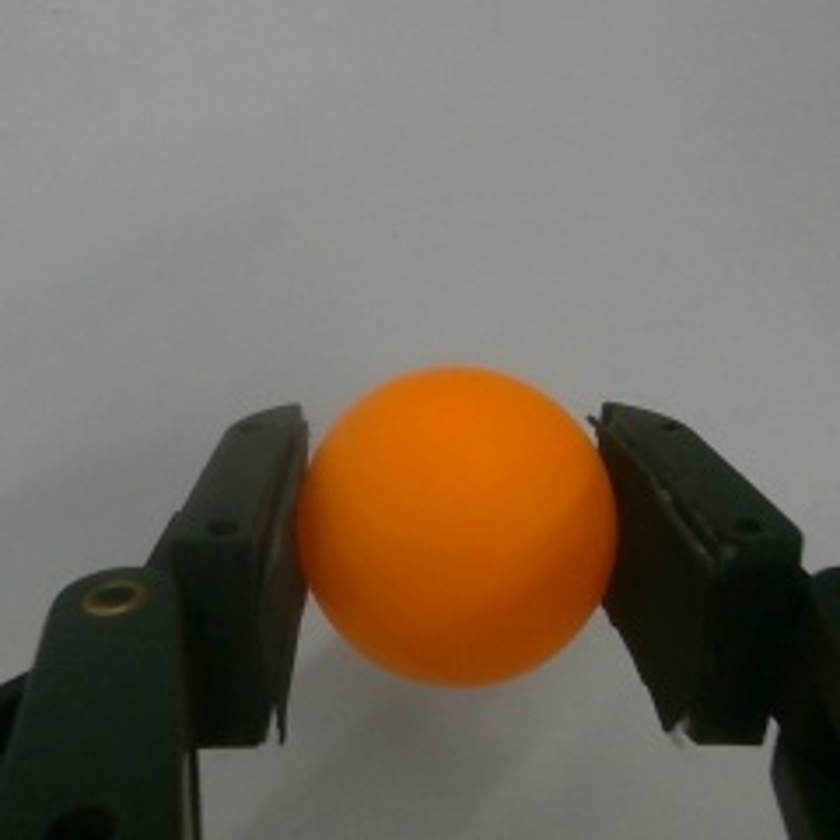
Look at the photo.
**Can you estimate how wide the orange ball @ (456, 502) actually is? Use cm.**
3.5

